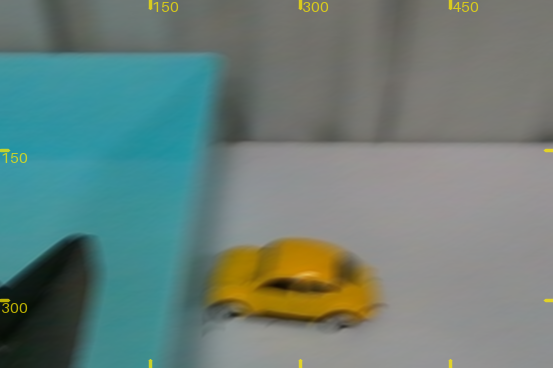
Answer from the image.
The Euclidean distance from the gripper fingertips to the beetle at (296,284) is 299 mm.
